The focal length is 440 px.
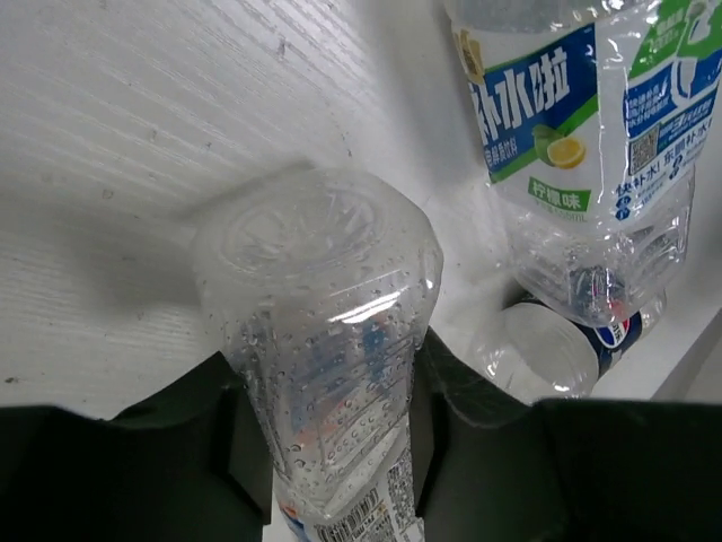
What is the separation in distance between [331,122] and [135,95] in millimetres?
56

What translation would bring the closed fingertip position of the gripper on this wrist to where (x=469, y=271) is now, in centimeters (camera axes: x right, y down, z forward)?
(5.8, -1.9, 6.9)

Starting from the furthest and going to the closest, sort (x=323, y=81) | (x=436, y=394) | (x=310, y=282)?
(x=323, y=81) > (x=310, y=282) > (x=436, y=394)

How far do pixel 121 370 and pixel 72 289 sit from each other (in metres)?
0.03

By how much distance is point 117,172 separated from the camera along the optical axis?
11.5cm

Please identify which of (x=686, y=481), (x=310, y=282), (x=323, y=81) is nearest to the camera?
(x=686, y=481)

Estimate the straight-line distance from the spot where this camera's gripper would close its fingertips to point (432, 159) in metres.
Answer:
0.07

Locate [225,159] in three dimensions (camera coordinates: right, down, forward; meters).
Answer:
(-0.041, -0.034, 0.129)

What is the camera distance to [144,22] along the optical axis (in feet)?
0.34

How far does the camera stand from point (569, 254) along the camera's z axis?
0.558 feet

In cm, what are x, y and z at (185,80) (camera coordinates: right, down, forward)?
(-4.6, -5.1, 11.3)

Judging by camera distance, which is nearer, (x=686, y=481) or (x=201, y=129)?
(x=686, y=481)

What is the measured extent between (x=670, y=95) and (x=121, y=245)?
0.515 feet

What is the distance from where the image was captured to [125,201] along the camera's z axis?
0.392 feet

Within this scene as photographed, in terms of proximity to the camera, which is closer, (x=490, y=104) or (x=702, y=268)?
(x=490, y=104)

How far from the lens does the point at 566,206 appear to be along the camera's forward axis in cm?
14.4

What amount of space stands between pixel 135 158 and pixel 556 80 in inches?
4.42

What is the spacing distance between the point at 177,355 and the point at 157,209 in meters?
0.05

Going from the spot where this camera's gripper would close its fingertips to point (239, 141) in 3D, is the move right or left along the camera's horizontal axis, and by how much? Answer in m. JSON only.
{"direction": "left", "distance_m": 0.030}

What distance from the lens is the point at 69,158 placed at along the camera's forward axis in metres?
0.11

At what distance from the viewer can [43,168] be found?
4.18 inches

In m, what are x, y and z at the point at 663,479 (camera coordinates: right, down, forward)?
(0.021, 0.014, 0.031)

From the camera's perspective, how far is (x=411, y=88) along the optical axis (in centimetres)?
15.0

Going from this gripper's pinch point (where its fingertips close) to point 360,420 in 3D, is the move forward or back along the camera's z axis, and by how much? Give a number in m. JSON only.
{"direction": "back", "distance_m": 0.027}

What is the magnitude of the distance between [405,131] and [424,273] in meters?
0.06

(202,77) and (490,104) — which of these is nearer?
(202,77)

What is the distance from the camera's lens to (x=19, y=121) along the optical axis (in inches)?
3.92
